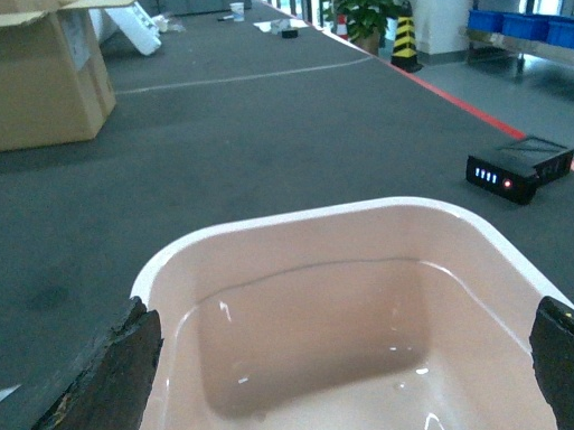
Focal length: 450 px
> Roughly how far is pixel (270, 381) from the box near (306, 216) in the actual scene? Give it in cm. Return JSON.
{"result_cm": 14.2}
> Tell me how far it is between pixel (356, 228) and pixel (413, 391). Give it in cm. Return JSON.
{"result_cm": 14.2}
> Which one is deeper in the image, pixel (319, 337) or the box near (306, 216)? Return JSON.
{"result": "pixel (319, 337)"}
